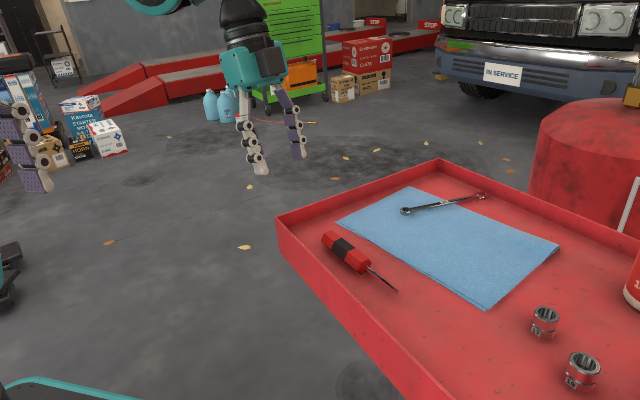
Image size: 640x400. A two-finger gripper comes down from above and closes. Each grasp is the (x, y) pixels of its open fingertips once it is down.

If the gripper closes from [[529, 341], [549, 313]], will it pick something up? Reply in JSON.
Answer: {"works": true}

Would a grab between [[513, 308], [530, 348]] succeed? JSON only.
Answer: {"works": false, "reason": "slips"}

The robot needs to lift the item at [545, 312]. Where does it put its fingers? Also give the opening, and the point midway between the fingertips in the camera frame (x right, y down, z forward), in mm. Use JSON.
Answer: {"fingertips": [[520, 320], [566, 336]], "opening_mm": 48, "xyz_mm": [266, 153, 464]}

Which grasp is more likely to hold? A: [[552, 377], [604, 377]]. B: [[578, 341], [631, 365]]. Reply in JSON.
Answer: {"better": "A", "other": "misses"}

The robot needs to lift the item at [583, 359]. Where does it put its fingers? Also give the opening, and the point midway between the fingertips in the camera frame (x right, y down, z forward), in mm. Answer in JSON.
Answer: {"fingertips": [[552, 364], [607, 392]], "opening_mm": 50, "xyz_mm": [270, 186, 406]}

